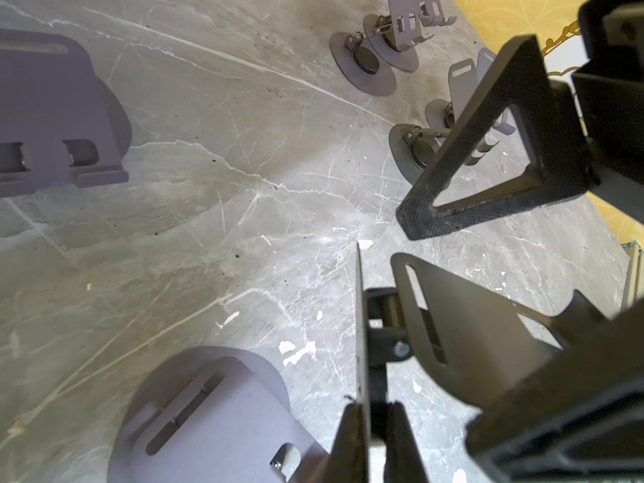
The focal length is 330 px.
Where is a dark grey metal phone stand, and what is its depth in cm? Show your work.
Position in the image: (20, 118)
Endpoints: (11, 30), (31, 192)
Size in the image = √((31 - 11)² + (192 - 30)²) = 163 px
Real size ≈ 8.0 cm
Distance from the camera = focal length · real size / size in the image = 330 · 8.0 / 163 = 16.2 cm
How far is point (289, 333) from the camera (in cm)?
21.2
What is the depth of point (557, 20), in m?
0.568
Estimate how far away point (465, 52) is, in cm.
53.6
